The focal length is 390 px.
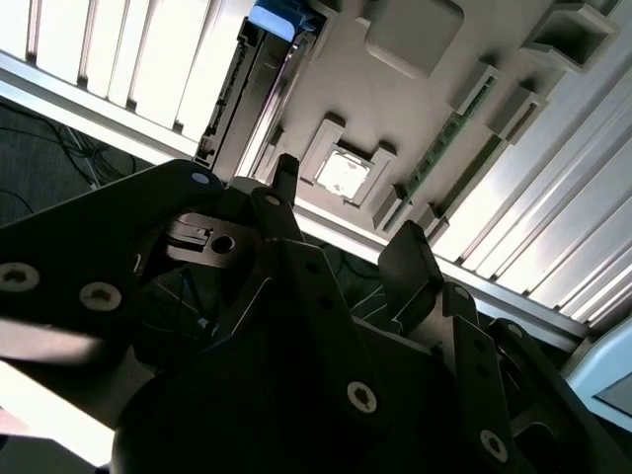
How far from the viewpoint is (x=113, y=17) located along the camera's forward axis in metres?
0.279

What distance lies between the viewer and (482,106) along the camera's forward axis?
28.7 cm

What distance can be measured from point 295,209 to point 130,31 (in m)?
0.187

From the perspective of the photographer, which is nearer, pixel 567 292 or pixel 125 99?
pixel 125 99

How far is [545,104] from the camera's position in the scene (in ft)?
0.877

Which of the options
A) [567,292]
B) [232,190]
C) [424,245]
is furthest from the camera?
[567,292]

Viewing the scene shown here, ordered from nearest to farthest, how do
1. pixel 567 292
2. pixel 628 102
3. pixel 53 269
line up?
pixel 53 269 → pixel 628 102 → pixel 567 292

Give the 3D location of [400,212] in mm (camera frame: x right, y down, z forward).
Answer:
(68, -18, 310)

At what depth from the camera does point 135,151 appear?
33.3 centimetres

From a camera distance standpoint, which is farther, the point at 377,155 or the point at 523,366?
the point at 377,155

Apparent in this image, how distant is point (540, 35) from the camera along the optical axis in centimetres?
25.7

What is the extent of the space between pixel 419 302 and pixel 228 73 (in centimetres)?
11.1

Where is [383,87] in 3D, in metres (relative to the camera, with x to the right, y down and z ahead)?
(0.051, -0.109, 0.286)

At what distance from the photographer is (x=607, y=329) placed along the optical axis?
397 mm

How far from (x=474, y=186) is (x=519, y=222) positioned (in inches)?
2.41

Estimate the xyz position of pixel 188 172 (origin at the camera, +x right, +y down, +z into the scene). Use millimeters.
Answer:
(-34, -17, 104)

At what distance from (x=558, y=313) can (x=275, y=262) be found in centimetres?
40.7

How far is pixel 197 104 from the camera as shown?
0.308 meters

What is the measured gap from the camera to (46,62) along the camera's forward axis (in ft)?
0.980

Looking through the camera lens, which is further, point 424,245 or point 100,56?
point 100,56

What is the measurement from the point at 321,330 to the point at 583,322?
43.2 centimetres

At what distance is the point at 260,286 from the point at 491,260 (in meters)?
0.328

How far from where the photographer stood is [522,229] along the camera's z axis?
0.347m
